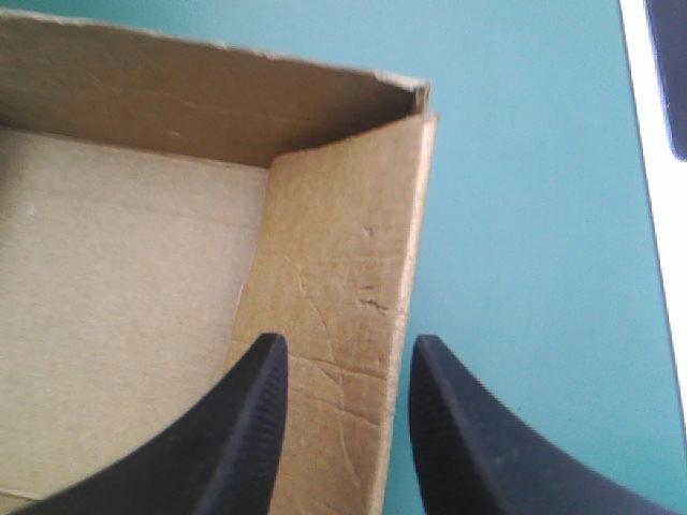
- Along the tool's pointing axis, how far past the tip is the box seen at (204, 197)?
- 6.8 in
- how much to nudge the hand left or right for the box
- 3.0 in left
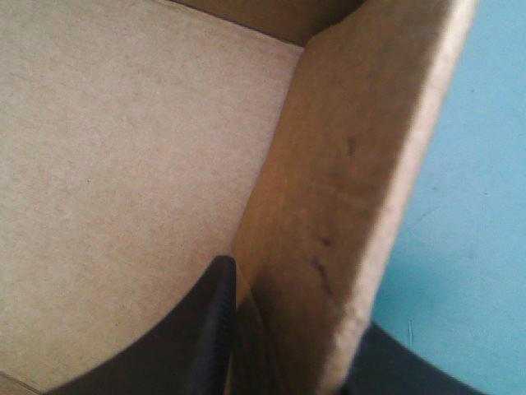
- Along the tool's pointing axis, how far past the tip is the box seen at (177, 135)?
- 2.1 in
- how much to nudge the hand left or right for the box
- 1.4 in left
